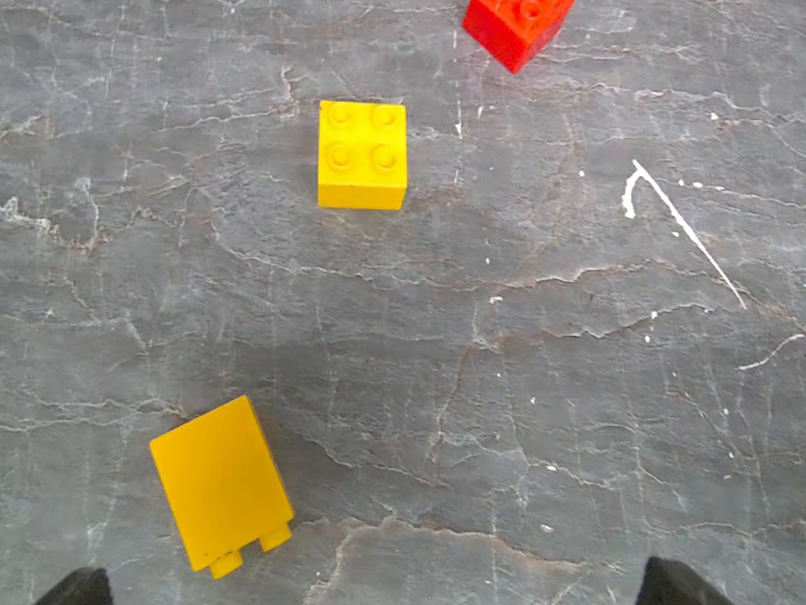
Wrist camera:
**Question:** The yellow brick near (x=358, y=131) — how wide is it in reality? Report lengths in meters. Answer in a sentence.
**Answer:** Measured across, the yellow brick near (x=358, y=131) comes to 0.031 m.

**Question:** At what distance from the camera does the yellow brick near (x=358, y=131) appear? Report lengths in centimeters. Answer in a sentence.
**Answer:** The yellow brick near (x=358, y=131) is at a depth of 20.0 cm.

